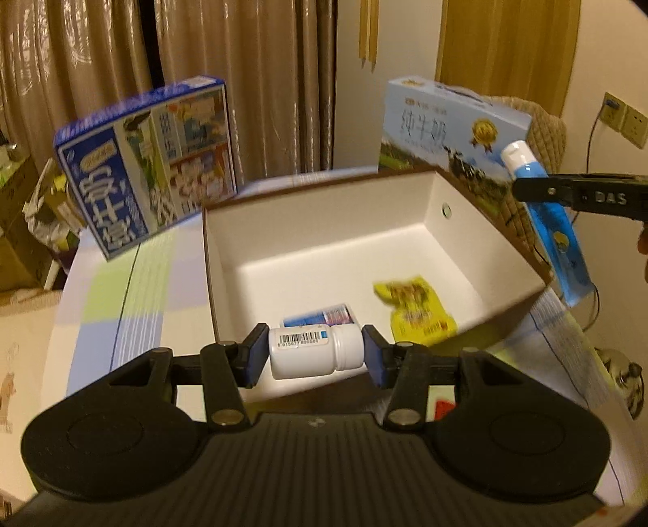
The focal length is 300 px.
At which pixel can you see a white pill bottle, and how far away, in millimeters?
(316,352), 129 millimeters

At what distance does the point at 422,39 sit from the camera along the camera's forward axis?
20.74 inches

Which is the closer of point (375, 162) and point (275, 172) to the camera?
point (375, 162)

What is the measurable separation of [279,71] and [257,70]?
0.386ft

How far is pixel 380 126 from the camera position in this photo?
0.895 m

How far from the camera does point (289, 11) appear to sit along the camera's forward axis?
0.935 metres

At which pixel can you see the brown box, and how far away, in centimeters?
(478, 227), 36.8 centimeters

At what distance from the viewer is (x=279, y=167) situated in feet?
4.989

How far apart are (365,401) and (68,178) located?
0.473 metres

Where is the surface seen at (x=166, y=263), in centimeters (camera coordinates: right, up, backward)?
(-23.5, -1.0, -43.1)

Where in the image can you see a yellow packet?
(417, 310)

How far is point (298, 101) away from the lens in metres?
1.229

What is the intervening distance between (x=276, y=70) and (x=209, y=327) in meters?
1.227

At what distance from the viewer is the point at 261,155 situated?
1.496m

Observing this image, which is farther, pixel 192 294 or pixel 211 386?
pixel 192 294

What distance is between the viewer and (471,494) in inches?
1.37

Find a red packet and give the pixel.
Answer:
[444, 408]

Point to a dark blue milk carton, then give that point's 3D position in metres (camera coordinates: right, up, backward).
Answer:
(150, 162), at (-0.254, 0.144, -0.396)

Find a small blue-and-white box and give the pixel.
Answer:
(320, 316)

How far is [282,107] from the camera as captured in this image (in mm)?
1280

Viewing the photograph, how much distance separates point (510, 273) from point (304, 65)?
1.191 meters

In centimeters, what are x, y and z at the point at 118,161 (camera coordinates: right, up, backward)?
(-28.9, 13.9, -35.5)

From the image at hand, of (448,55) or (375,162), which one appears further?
(375,162)
